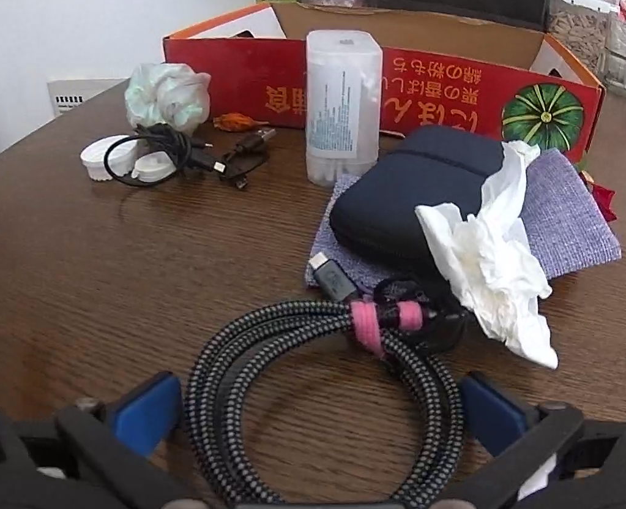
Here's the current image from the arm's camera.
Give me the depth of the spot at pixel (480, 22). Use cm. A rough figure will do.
Maybe 44 cm.

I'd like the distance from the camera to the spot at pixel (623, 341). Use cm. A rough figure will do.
I'd say 17 cm.

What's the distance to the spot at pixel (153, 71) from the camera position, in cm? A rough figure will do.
Maybe 29 cm.

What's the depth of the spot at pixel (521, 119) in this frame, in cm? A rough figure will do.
28 cm, roughly.

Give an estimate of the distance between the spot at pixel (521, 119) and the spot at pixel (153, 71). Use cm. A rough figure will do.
Estimated: 26 cm.

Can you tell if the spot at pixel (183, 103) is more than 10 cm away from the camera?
Yes

